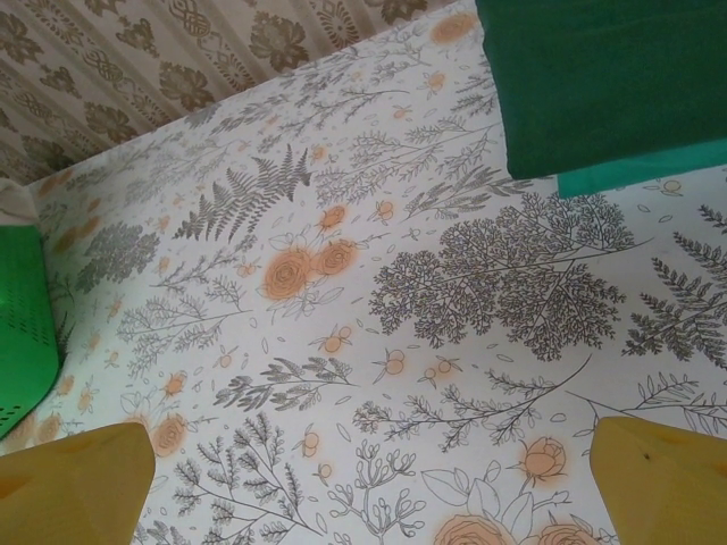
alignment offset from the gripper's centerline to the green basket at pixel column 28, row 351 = 29 cm to the left / 15 cm down
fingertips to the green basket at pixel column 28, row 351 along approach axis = 25 cm
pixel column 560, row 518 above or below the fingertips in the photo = below
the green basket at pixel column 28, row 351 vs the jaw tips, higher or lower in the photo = higher
